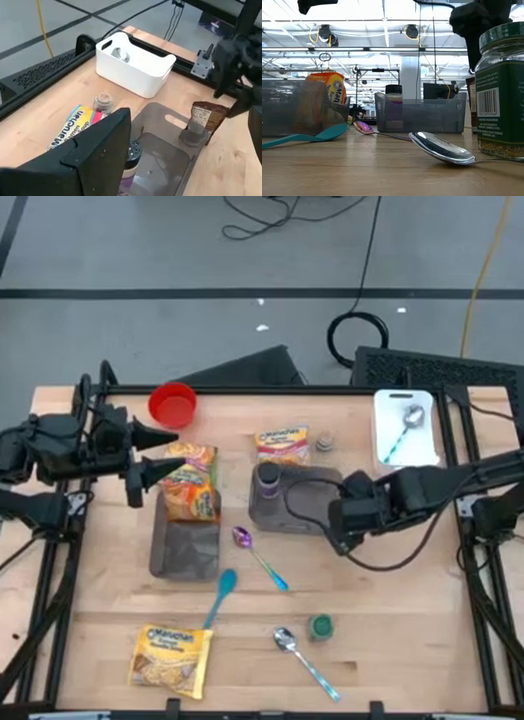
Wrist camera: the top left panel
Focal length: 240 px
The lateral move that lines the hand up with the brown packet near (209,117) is 78 mm to the right.
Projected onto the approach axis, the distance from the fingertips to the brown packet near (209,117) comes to 341 mm.
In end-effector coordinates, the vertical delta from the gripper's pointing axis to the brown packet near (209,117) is 202 mm down.
